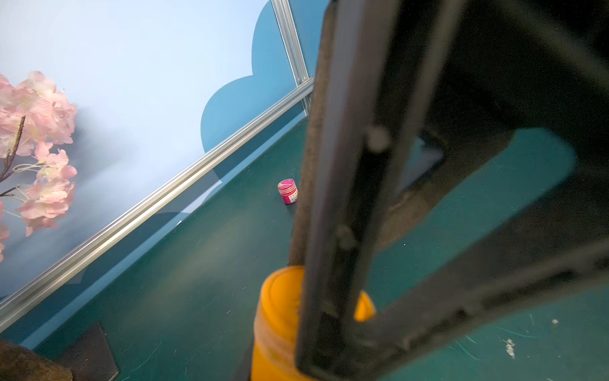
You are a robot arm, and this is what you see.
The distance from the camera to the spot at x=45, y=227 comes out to 28.3 cm.
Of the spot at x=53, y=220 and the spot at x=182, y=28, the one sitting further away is the spot at x=182, y=28.
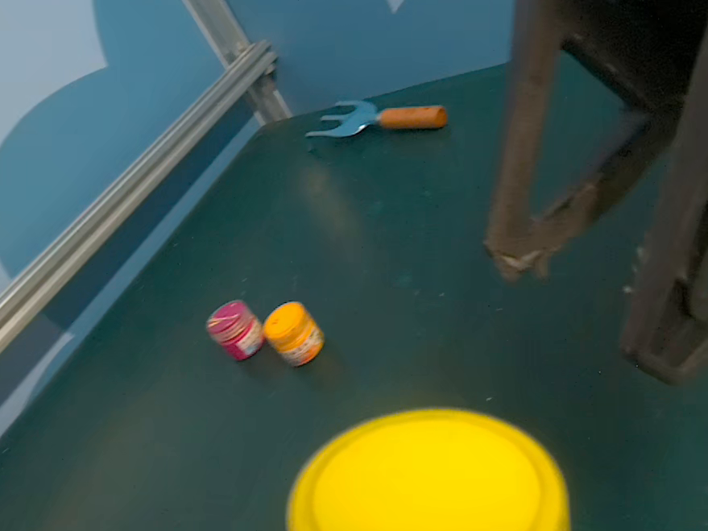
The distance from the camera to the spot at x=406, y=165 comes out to 53.4 cm.
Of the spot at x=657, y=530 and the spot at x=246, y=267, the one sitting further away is the spot at x=246, y=267.
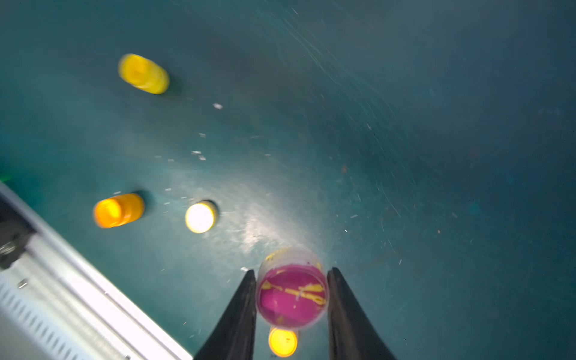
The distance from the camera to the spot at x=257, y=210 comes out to 24.4 cm.
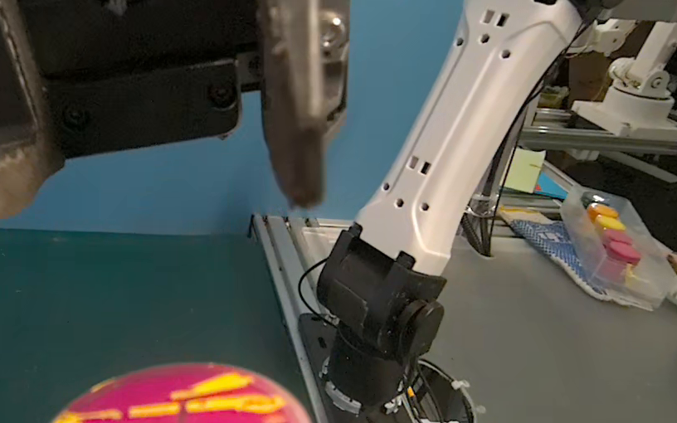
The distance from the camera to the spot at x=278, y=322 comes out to 59.3 cm.
